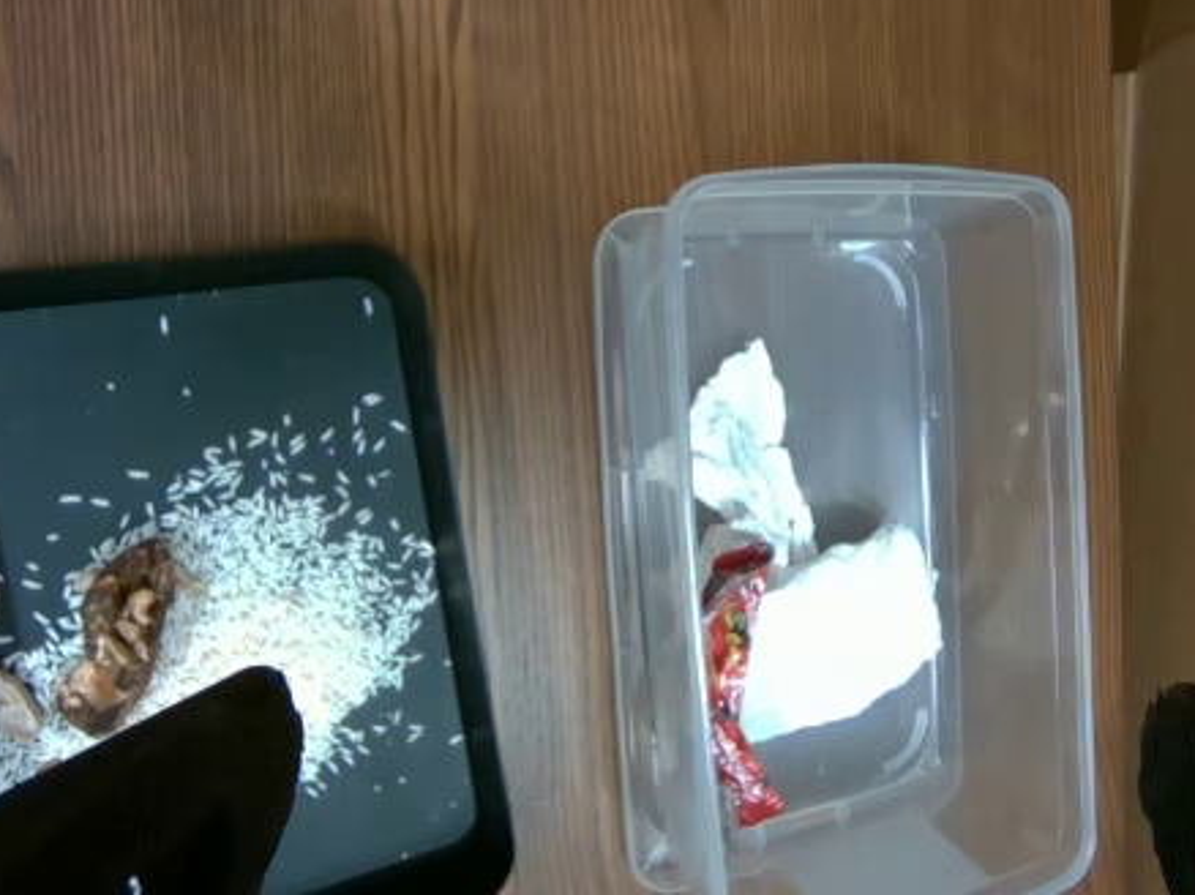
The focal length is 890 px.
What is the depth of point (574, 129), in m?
0.402
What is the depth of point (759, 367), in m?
0.424
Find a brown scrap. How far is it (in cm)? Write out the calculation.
Position in the image: (118, 628)
Endpoints: (81, 622), (160, 644)
Span in the image = √((160 − 81)² + (644 − 622)²) = 82 px
Actual span ≈ 2.8 cm
Distance from the camera = focal length × actual span ÷ span in the image = 890 × 2.8 ÷ 82 = 30.4 cm
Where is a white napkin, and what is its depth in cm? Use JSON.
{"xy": [847, 628], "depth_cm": 42.1}
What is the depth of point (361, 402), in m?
0.366
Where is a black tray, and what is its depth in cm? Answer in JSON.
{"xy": [126, 353], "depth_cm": 33.2}
